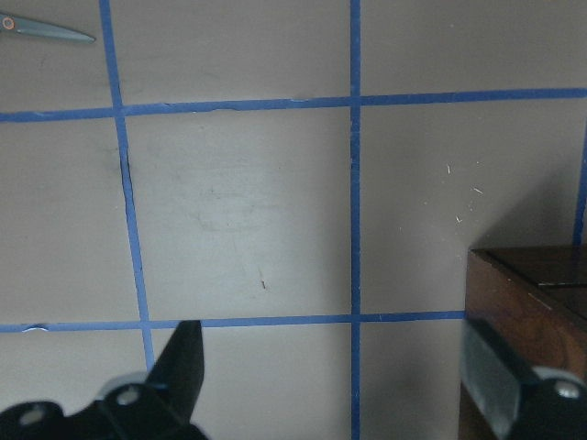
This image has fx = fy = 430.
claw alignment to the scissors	Left: 29.7cm; up: 17.1cm
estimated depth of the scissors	41.1cm
